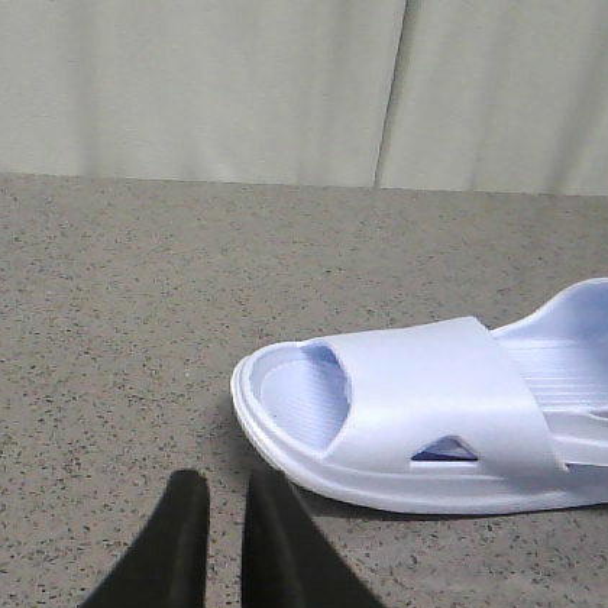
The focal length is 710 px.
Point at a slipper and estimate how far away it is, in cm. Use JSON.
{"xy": [559, 408], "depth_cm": 29.7}
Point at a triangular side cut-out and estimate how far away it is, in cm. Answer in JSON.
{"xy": [450, 448], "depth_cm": 29.8}
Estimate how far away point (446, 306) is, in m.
0.472
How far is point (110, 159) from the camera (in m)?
0.585
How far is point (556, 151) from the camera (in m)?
0.649
